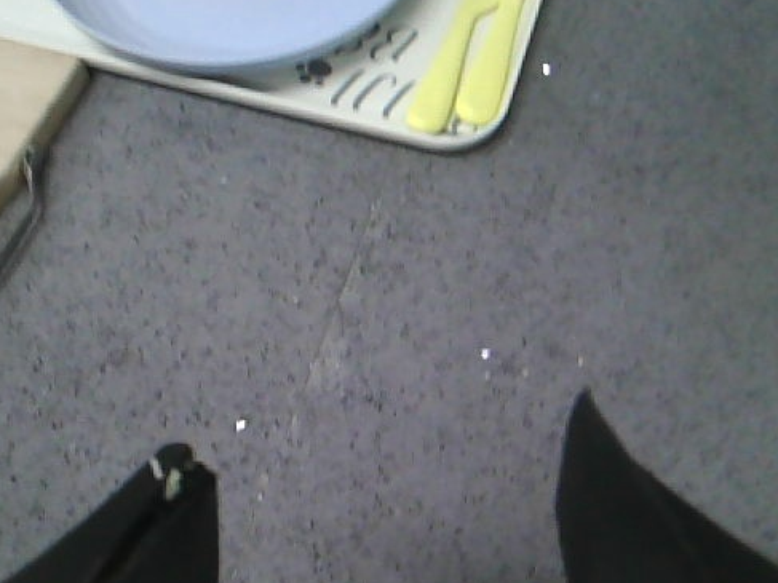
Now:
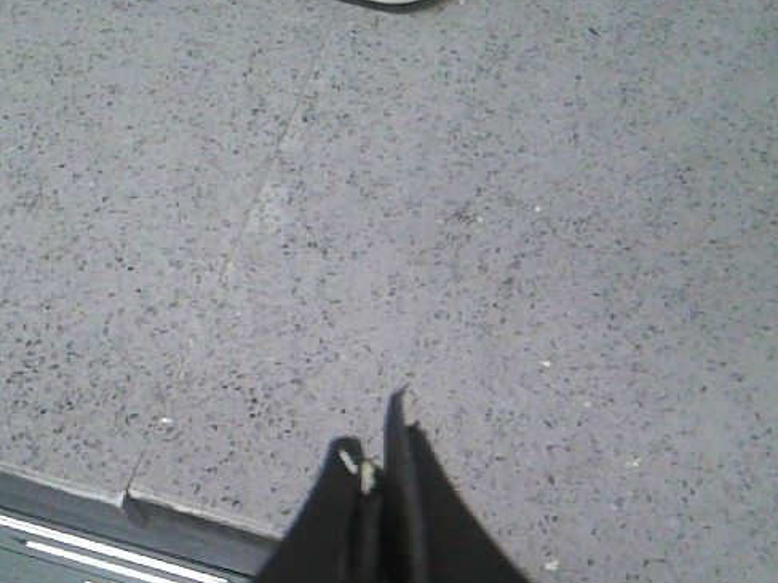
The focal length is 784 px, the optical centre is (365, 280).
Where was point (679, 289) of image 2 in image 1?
[716, 444]
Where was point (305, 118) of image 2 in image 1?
[363, 270]
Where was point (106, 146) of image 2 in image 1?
[184, 300]
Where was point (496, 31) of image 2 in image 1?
[542, 172]
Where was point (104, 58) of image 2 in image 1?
[181, 211]
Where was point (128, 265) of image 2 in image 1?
[204, 421]
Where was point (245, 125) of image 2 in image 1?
[307, 278]
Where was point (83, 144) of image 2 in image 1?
[164, 300]
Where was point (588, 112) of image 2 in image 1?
[632, 257]
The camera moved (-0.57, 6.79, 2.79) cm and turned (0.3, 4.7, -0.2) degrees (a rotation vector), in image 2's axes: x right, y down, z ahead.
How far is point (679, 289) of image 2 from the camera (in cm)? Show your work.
Same point in image 1: (716, 444)
Lens distortion: small
Corrected for the turn = (716, 444) rotated by (-0.3, -4.7, 0.2) degrees = (641, 444)
Disparity in y = 444 − 289 = 155 px
Pixels from centre = 444 − 280 = 164 px
Depth = (focal length × move down − pixels from centre × move ahead) / disparity = (784 × 6.79 − 164 × 2.79) / 155 = (5323.36 − 457.56) / 155 = 4865.8 / 155 = 31.4 cm
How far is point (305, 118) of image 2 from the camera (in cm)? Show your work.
Same point in image 1: (363, 270)
Lens distortion: small
Corrected for the turn = (363, 270) rotated by (-0.3, -4.7, 0.2) degrees = (299, 274)
Disparity in y = 274 − 118 = 156 px
Pixels from centre = 274 − 280 = -6 px
Depth = (focal length × move down − pixels from centre × move ahead) / disparity = (784 × 6.79 − (-6) × 2.79) / 156 = (5323.36 − (-16.74)) / 156 = 5340.1 / 156 = 34.2 cm
